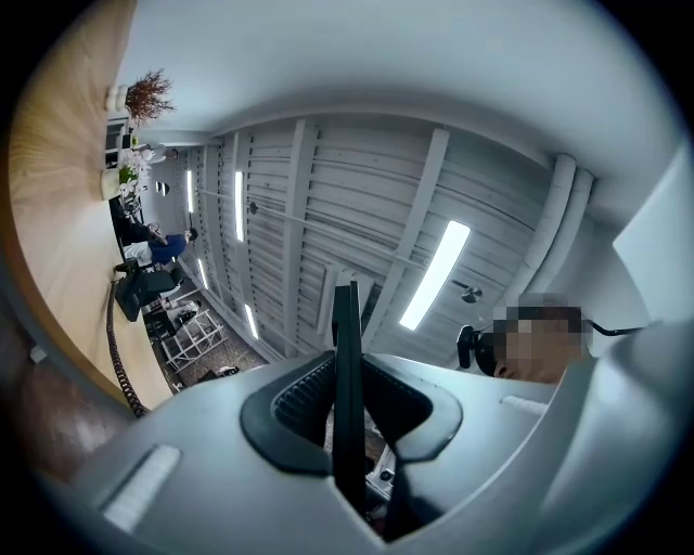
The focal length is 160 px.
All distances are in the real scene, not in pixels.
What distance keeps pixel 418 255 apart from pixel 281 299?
3163 millimetres

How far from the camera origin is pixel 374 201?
1985mm

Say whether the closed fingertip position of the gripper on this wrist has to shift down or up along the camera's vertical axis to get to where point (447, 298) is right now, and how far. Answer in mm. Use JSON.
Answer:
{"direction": "down", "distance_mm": 251}

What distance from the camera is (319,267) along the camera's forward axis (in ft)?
9.27

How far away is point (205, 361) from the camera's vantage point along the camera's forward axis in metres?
3.72

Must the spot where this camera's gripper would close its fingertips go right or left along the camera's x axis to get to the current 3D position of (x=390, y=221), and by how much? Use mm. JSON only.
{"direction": "right", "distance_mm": 573}

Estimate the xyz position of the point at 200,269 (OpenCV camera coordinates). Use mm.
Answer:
(-5683, -255, 5161)

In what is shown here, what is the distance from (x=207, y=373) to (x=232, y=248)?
3.26 meters

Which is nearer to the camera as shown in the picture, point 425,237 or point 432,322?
point 425,237

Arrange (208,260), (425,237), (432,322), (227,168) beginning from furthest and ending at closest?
(208,260) → (227,168) → (432,322) → (425,237)

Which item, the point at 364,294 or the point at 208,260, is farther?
the point at 208,260

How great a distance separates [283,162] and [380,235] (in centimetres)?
209.5

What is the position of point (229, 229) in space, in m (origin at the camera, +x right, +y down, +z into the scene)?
(-3.192, -1.287, 3.865)

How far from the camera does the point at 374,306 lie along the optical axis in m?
2.55

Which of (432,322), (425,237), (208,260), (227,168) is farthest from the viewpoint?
(208,260)

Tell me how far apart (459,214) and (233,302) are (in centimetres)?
683.6

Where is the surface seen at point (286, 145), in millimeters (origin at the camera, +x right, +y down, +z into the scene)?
(-981, -2188, 2229)

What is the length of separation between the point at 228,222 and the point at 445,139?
4.91 meters

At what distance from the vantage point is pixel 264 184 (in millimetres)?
2749

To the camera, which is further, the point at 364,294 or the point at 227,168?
the point at 227,168

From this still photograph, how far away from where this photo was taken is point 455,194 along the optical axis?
151.6cm

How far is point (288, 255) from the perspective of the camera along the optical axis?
2.68 metres

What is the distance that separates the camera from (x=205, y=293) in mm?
5434

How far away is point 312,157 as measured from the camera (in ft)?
6.87

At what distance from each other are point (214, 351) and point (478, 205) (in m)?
6.97

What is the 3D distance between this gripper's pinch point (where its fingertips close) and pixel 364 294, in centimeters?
217.5

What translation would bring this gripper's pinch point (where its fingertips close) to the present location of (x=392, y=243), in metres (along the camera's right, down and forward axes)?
(0.605, -0.482, 1.971)
